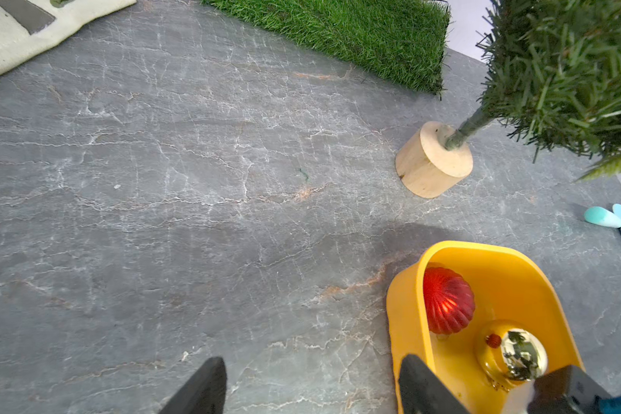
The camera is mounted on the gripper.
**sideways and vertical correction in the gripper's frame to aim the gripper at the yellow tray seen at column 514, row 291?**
right by 21.6 centimetres, then down by 9.1 centimetres

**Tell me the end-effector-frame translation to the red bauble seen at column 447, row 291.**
right by 12.4 centimetres, then down by 6.4 centimetres, then forward by 11.7 centimetres

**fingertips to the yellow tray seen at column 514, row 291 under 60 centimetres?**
yes

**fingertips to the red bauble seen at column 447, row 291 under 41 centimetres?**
yes

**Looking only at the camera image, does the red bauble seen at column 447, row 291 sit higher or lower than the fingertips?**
higher

